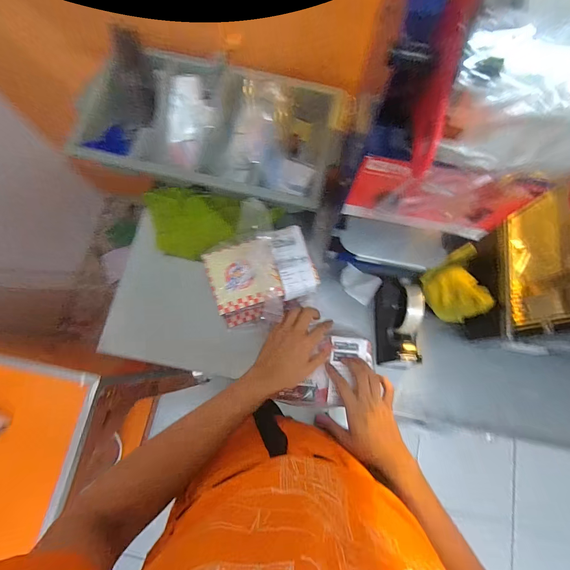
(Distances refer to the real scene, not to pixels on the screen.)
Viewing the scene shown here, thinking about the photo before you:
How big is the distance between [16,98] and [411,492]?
183.1 cm

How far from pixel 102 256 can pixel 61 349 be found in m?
0.51

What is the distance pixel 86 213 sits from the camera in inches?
63.89

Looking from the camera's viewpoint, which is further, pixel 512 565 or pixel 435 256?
pixel 512 565

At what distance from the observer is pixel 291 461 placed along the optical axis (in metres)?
0.33

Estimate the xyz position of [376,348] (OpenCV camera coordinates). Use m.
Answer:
(0.182, 0.126, 0.625)

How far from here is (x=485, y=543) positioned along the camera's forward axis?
1.45m

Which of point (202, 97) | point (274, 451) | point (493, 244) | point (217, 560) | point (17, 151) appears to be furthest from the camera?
point (17, 151)

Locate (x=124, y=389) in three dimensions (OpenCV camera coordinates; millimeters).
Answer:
(-339, 220, 666)

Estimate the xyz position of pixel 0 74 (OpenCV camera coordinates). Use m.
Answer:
(-1.080, -0.799, 1.193)

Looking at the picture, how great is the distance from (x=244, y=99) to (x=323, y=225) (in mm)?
307

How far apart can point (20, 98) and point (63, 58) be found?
0.892ft

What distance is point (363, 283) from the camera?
0.64 meters

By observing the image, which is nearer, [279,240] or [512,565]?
[279,240]

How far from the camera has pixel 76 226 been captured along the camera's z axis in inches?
62.88

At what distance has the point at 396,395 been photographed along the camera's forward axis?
613mm

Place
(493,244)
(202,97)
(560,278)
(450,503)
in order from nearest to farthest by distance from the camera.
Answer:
1. (560,278)
2. (493,244)
3. (202,97)
4. (450,503)

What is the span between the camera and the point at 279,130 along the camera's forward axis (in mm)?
642

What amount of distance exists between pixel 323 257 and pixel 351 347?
8.91 inches

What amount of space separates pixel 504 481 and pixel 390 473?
4.827 ft

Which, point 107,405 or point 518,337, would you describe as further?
point 107,405

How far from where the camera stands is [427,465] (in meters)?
1.62

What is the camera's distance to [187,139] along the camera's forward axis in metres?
0.69
